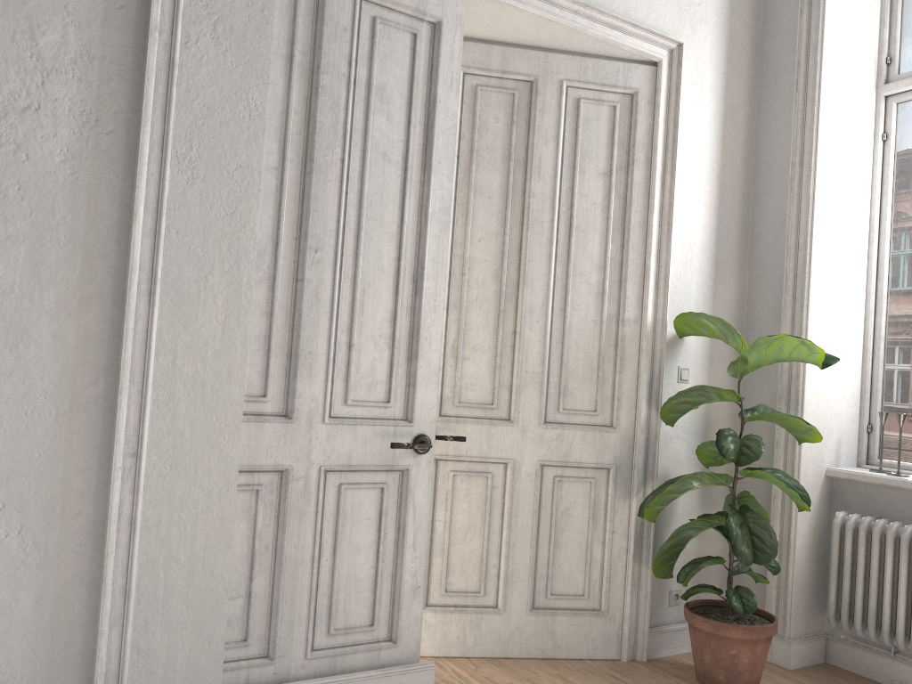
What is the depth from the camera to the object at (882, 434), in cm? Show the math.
Opposite edges: (881, 411), (881, 473)
Physical span parallel to the image plane ≈ 29.9 cm
Span in pixels = 473 - 411 = 62 px
Focal length ≈ 790 px
Depth = focal length × physical span / span in pixels = 790 × 29.9 / 62 = 381.0 cm
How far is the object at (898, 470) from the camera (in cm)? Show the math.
Opposite edges: (900, 412), (897, 476)
Physical span parallel to the image plane ≈ 30.0 cm
Span in pixels = √((900 - 897)² + (476 - 412)²) = 64 px
Depth = focal length × physical span / span in pixels = 790 × 30.0 / 64 = 370.3 cm
